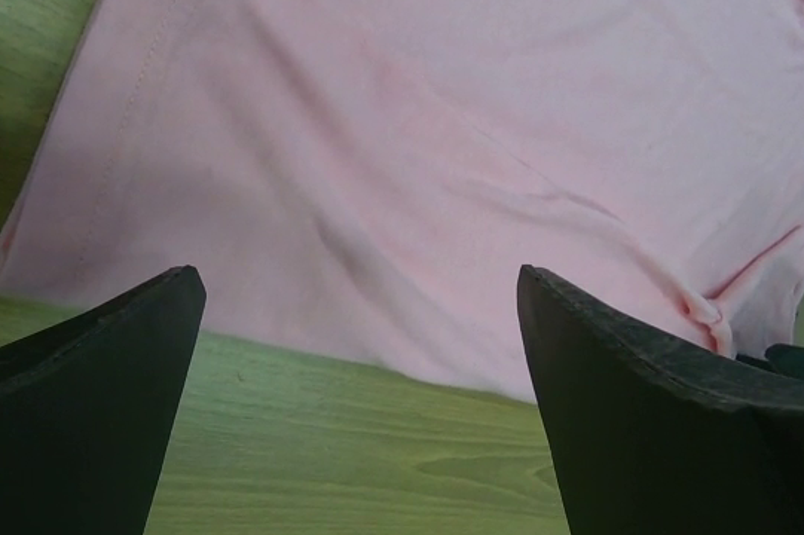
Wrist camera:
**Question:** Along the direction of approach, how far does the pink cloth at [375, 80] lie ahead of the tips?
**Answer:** 91 mm

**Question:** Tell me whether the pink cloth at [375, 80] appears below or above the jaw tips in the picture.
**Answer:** above

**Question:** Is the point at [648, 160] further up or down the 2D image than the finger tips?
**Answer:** up

